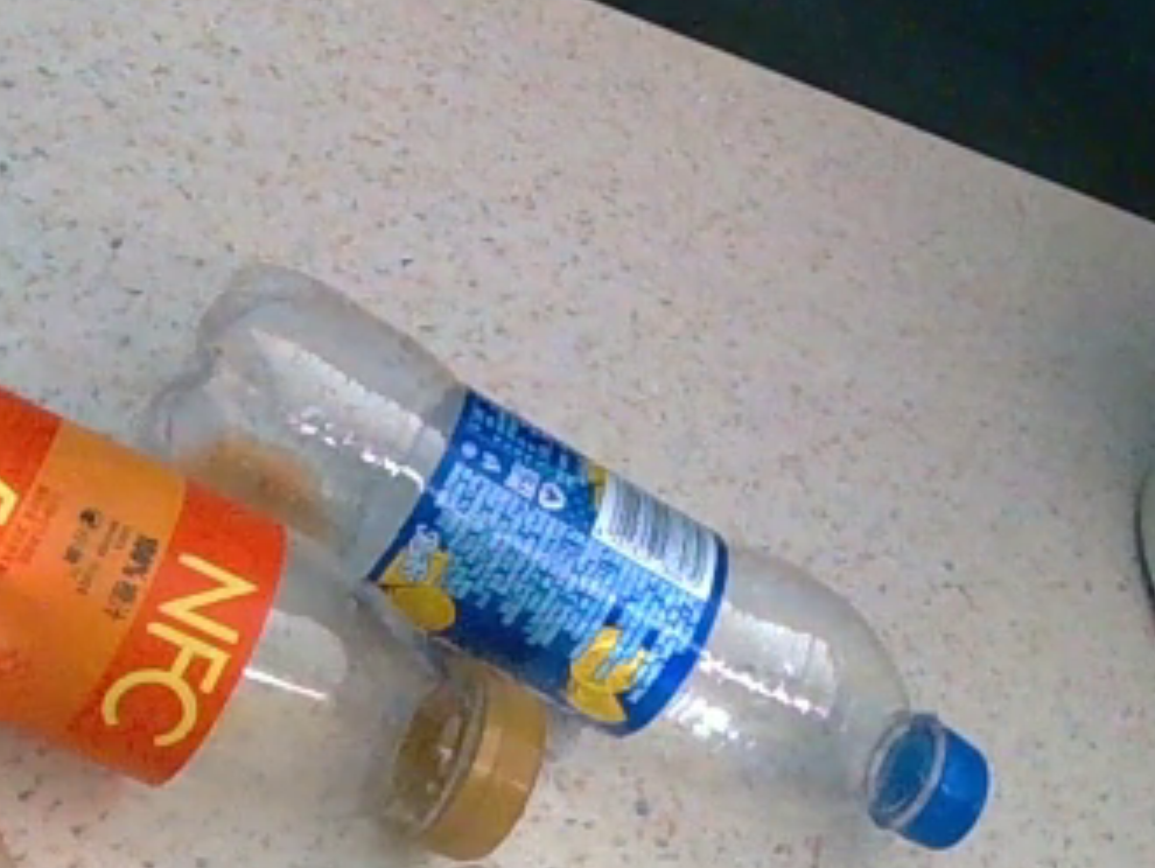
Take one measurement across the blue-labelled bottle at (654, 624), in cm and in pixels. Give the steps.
True size ≈ 22.9 cm
Edges: (198, 352), (976, 817)
Size in pixels = sqrt((976 - 198)^2 + (817 - 352)^2) = 906 px
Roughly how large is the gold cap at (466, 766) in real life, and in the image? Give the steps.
True size ≈ 3.7 cm
Edges: (428, 844), (509, 681)
Size in pixels = sqrt((509 - 428)^2 + (844 - 681)^2) = 182 px
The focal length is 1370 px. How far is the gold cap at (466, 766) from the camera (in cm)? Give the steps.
Distance = focal length * true size / size in pixels = 1370 * 3.7 / 182 = 27.9 cm
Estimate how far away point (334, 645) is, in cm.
28.1
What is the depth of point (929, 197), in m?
0.634
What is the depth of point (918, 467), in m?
0.498
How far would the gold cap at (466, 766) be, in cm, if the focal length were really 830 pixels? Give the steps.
Distance = focal length * true size / size in pixels = 830 * 3.7 / 182 = 16.9 cm
